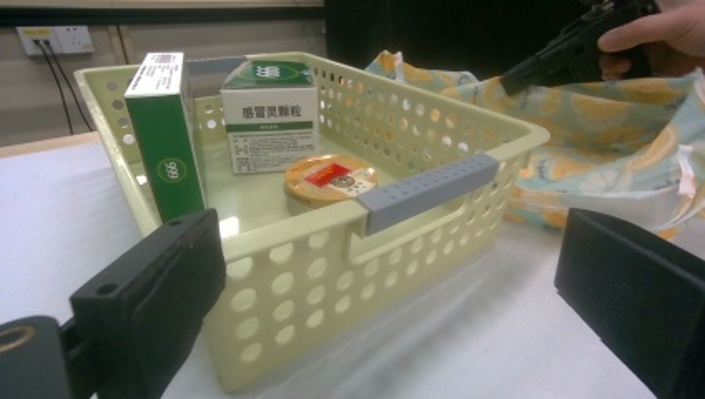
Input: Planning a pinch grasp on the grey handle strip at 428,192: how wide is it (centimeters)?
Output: 1.4 cm
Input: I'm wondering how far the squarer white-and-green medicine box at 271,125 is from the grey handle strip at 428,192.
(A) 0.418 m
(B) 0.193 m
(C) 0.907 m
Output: (B)
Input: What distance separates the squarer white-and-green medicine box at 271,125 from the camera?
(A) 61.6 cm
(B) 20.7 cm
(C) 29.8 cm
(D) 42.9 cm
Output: (C)
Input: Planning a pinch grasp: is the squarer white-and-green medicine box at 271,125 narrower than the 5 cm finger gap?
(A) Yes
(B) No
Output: (B)
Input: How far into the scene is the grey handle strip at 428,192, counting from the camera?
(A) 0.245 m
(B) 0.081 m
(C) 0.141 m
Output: (C)
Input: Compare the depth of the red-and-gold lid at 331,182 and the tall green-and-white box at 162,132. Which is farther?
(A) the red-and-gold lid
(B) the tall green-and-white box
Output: (A)
